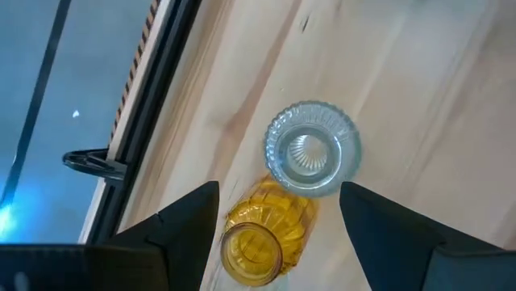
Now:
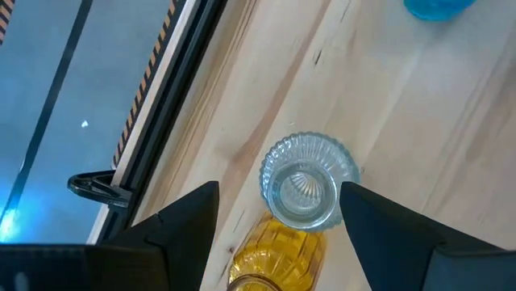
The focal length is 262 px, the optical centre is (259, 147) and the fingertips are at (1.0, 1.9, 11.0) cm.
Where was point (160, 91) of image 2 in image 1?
[149, 68]
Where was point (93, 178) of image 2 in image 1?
[88, 154]
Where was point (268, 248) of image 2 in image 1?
[260, 203]
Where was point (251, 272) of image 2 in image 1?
[245, 221]
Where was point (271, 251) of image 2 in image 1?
[263, 206]
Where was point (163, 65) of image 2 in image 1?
[149, 43]
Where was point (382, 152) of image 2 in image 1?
[370, 114]
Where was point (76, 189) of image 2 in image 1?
[71, 164]
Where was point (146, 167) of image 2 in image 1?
[140, 140]
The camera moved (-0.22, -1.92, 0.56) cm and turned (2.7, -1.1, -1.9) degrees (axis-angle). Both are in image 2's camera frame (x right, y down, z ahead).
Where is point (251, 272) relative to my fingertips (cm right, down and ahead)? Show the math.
In image 1: (245, 221)
Lens distortion: small
Corrected for the turn = (245, 221) rotated by (-2.7, 1.1, 1.9) degrees = (247, 234)
Disparity in y = 234 - 272 = -38 px
Pixels from centre = 234 - 147 = 87 px
Depth = (focal length * move down - pixels from centre * move ahead) / disparity = (262 * (-1.92) - 87 * 0.56) / (-38) = (-503.04 - 48.72) / (-38) = -551.76 / (-38) = 14.5 cm
Right of the camera = (x - centre x) * depth / focal length = (251 - 259) * 14.5 / 262 = -0.4 cm
Down from the camera = (y - centre y) * depth / focal length = (272 - 147) * 14.5 / 262 = 6.9 cm
Offset = (right, down, depth) - fingertips = (-0.4, 6.9, 14.5) - (1.0, 1.9, 11.0) = (-1.4, 5.0, 3.5) cm
Is that point where the fingertips would close? no
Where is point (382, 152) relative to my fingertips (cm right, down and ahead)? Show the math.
In image 1: (370, 114)
Lens distortion: small
Corrected for the turn = (370, 114) rotated by (-2.7, 1.1, 1.9) degrees = (376, 130)
Disparity in y = 130 - 152 = -22 px
Pixels from centre = 130 - 147 = -17 px
Depth = (focal length * move down - pixels from centre * move ahead) / disparity = (262 * (-1.92) - (-17) * 0.56) / (-22) = (-503.04 - (-9.52)) / (-22) = -493.52 / (-22) = 22.4 cm
Right of the camera = (x - centre x) * depth / focal length = (382 - 259) * 22.4 / 262 = 10.5 cm
Down from the camera = (y - centre y) * depth / focal length = (152 - 147) * 22.4 / 262 = 0.4 cm
Offset = (right, down, depth) - fingertips = (10.5, 0.4, 22.4) - (1.0, 1.9, 11.0) = (9.5, -1.5, 11.4) cm
Is that point where the fingertips would close? no
